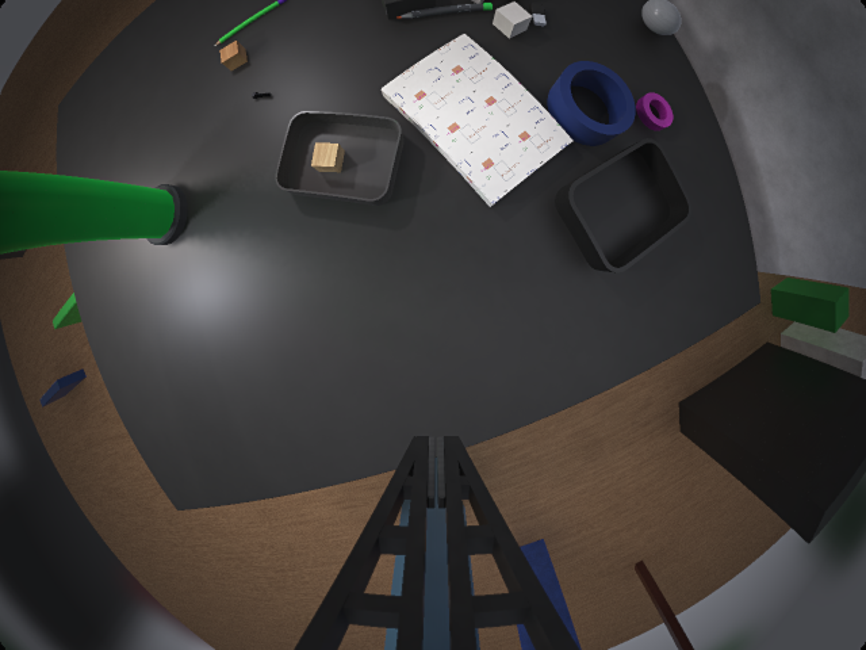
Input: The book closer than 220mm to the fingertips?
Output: No
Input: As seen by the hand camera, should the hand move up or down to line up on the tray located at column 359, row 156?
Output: Up
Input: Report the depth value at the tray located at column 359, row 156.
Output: Approximately 353mm
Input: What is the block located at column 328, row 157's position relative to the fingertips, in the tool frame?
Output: 119mm to the left, 164mm up, 275mm forward
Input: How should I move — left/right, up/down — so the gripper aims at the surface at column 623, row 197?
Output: 240mm to the right, 136mm up
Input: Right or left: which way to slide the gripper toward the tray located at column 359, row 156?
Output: Left
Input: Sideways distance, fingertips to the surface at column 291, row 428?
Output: 203mm to the left
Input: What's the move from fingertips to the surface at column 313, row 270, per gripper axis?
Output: 148mm to the left, 36mm up, 304mm forward
